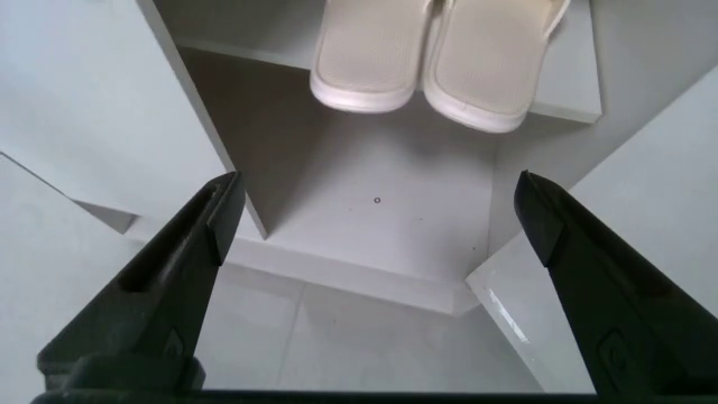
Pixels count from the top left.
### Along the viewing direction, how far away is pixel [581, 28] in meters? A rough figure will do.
0.28 metres

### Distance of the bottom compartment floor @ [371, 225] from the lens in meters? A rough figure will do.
0.46 metres

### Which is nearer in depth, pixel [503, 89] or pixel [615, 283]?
Pixel [615, 283]

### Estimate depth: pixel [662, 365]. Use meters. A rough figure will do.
0.07 metres

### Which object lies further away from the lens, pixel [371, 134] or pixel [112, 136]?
Pixel [371, 134]

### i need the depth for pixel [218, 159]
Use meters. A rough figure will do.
0.30 metres

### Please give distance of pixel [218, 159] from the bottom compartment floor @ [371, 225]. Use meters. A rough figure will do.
0.21 metres

